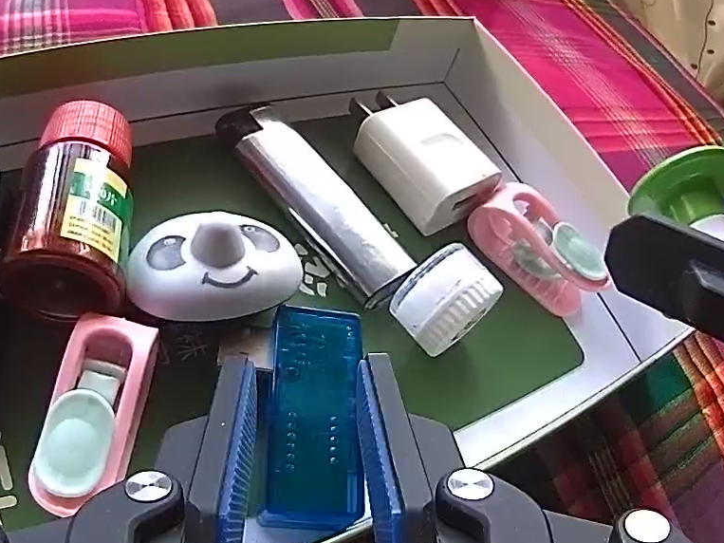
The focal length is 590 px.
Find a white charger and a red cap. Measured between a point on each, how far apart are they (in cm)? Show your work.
White charger: at (425, 162), depth: about 17.8 cm
Red cap: at (99, 123), depth: about 14.9 cm
Difference across the image: about 9.3 cm
Depth difference = 17.8 - 14.9 = 2.9 cm
Total distance = sqrt(difference across the image^2 + depth difference^2) = sqrt(9.3^2 + 2.9^2) = 9.7 cm
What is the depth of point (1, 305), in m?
0.127
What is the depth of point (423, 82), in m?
0.234
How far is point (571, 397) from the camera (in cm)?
16.0
